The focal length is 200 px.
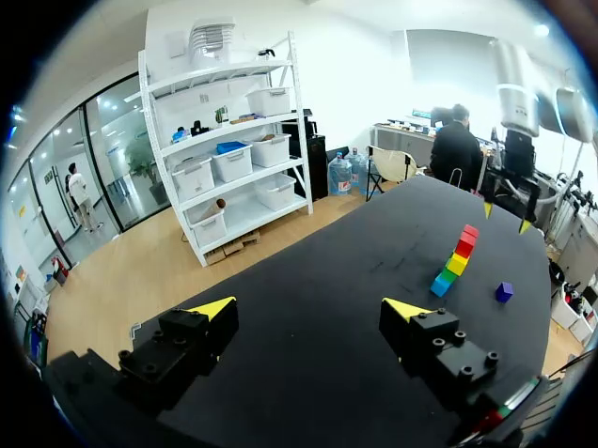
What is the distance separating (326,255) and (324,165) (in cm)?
166.4

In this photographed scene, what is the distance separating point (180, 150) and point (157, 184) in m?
1.435

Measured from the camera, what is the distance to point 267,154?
1.440 metres

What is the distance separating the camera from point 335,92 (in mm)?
2005

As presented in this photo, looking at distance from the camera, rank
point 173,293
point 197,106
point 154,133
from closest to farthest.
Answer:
1. point 154,133
2. point 173,293
3. point 197,106

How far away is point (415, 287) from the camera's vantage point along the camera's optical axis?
1.048 ft

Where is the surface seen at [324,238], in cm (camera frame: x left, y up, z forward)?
(-6.3, -3.4, 48.0)

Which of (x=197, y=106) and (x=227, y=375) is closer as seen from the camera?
(x=227, y=375)

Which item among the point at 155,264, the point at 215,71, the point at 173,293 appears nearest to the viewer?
the point at 215,71

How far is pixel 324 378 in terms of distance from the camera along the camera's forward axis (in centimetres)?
21.6

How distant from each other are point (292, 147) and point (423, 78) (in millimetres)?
2802

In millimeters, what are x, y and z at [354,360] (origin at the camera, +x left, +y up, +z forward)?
(-80, -200, 232)

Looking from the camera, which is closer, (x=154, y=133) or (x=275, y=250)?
(x=154, y=133)

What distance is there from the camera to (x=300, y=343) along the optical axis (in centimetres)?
26.9

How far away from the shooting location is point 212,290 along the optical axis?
0.372 metres

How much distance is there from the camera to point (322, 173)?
6.454 feet

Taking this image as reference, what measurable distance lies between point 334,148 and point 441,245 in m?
2.166

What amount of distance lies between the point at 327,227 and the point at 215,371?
1.376 feet

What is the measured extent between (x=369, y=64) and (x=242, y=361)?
325.1 centimetres

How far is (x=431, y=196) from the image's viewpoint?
60.4 cm

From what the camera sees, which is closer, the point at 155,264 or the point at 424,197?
the point at 424,197

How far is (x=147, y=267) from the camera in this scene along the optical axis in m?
1.473

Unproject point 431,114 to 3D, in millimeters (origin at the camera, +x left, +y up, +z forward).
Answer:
(-1881, 1615, 2061)
